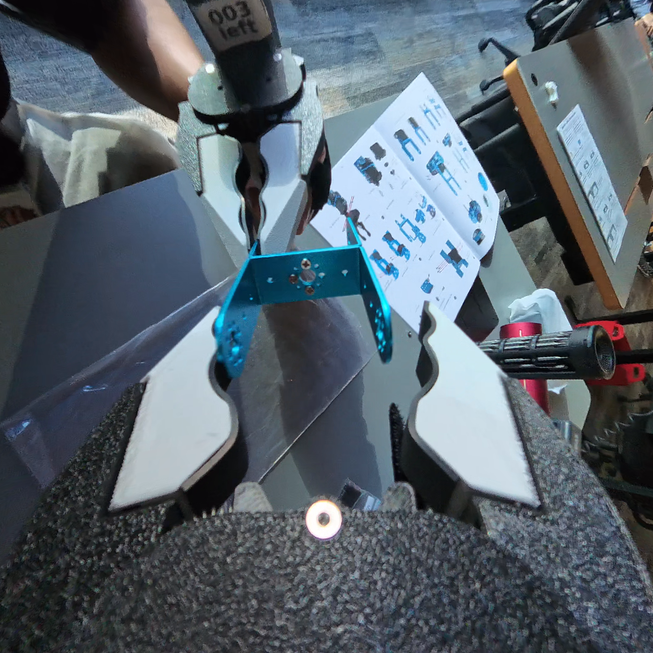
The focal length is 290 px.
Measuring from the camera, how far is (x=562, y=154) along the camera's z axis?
2.651 ft

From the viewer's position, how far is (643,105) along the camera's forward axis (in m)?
1.79

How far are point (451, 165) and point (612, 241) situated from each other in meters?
0.80

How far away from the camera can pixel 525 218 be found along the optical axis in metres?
0.98

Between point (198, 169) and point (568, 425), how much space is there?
2.060 feet

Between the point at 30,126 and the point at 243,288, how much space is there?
0.47 meters

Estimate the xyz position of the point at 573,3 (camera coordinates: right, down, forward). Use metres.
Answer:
(1.519, -1.991, 1.846)

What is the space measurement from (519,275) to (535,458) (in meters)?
0.65

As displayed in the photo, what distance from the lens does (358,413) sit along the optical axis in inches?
13.80

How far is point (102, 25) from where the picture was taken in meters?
0.27

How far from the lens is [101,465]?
6.3 cm

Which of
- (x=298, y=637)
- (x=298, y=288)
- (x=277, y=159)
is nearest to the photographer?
(x=298, y=637)

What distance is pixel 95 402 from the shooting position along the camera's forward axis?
22.8cm

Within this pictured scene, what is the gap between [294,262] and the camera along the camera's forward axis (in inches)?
5.58

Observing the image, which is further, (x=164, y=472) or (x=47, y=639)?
(x=164, y=472)

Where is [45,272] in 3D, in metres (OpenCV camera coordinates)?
(-0.218, -0.042, 0.227)

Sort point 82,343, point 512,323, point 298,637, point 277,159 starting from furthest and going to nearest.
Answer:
point 512,323 → point 82,343 → point 277,159 → point 298,637

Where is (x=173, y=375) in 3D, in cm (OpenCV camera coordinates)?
(-4.6, 1.5, 8.8)

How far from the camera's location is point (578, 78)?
3.246 ft

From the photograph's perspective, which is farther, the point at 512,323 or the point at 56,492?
the point at 512,323

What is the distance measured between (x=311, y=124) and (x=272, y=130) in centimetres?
2.3

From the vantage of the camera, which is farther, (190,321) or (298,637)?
(190,321)

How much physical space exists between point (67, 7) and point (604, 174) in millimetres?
1377
